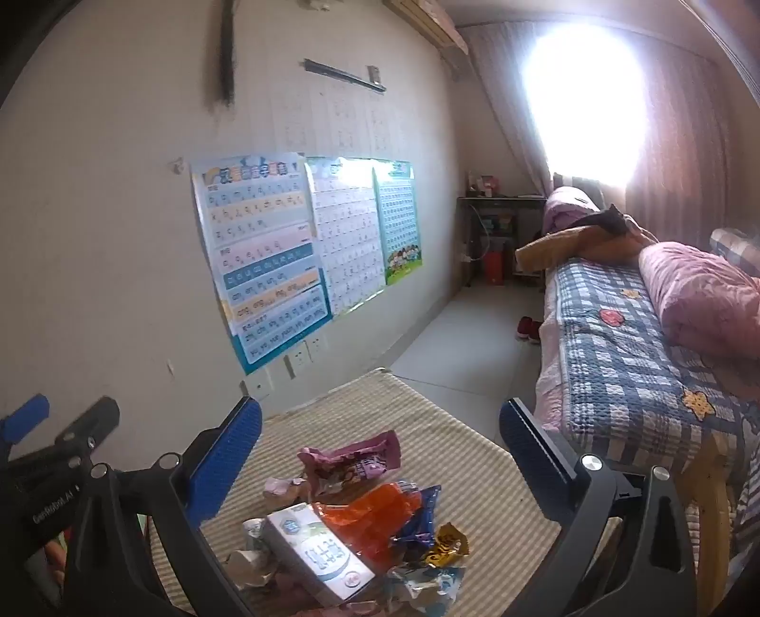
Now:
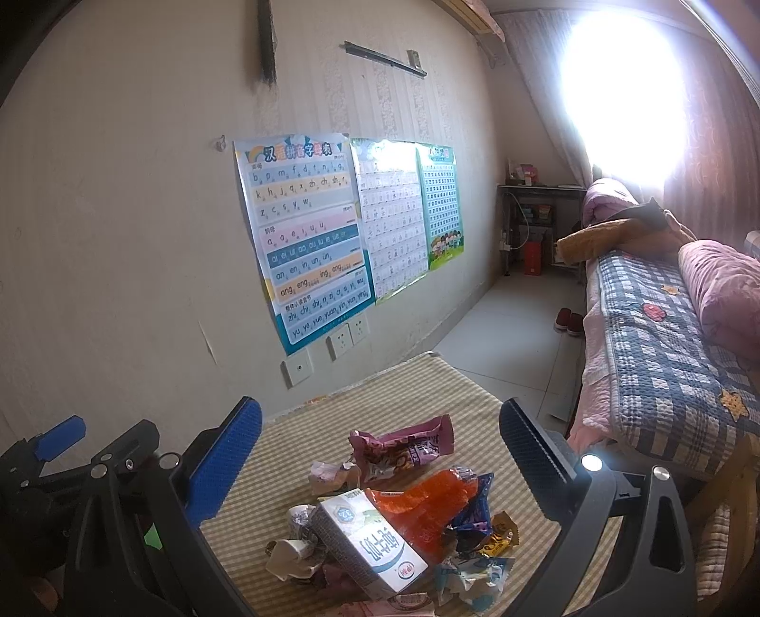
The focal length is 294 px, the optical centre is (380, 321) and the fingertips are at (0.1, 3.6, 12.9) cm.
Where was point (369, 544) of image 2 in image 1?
[314, 555]
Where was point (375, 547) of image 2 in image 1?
[320, 557]
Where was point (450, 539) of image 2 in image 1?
[400, 550]
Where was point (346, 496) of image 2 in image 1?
[292, 510]
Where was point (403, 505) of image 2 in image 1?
[349, 517]
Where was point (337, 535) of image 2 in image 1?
[284, 546]
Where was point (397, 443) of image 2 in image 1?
[343, 459]
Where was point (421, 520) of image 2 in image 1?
[367, 532]
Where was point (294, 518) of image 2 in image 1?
[247, 530]
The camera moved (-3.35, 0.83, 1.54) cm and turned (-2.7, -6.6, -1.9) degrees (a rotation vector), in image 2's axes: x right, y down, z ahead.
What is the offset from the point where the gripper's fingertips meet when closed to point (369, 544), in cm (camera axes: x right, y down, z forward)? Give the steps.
Match in image 1: (314, 555)
Lens distortion: too large to triangulate
Estimated depth: about 20.2 cm
Right of the camera: about -1.0 cm
Down from the camera: about 19.6 cm
Offset = (right, down, depth) - fingertips = (-1.0, 19.6, 20.2) - (0.1, 3.6, 12.9) = (-1.1, 16.0, 7.3) cm
Between the fingers? no
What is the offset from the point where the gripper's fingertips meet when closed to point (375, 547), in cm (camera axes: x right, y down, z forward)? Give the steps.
Match in image 1: (320, 557)
Lens distortion: too large to triangulate
Estimated depth: about 20.1 cm
Right of the camera: about -0.4 cm
Down from the camera: about 19.9 cm
Offset = (right, down, depth) - fingertips = (-0.4, 19.9, 20.1) - (0.1, 3.6, 12.9) = (-0.5, 16.3, 7.2) cm
Between the fingers? no
